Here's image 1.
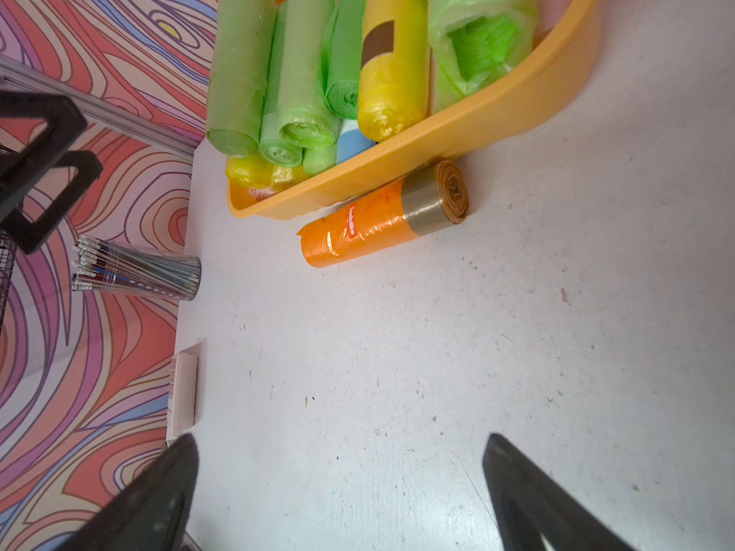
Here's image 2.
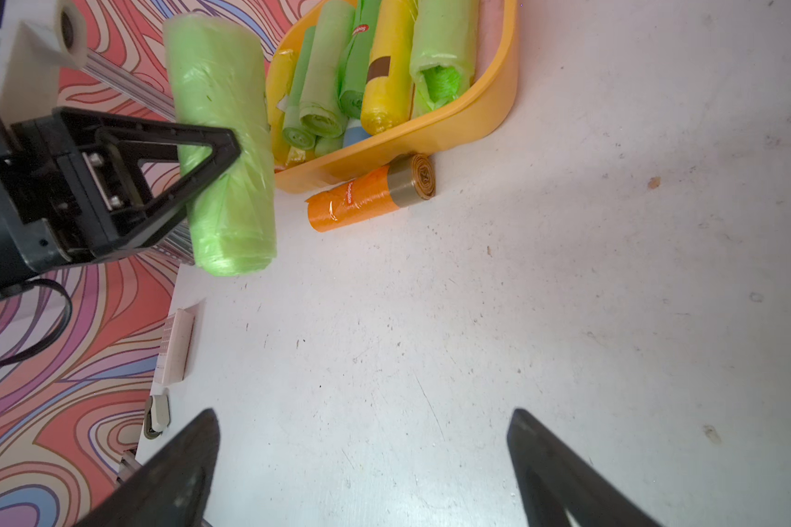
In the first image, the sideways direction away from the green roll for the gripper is right.
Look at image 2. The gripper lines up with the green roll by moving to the left.
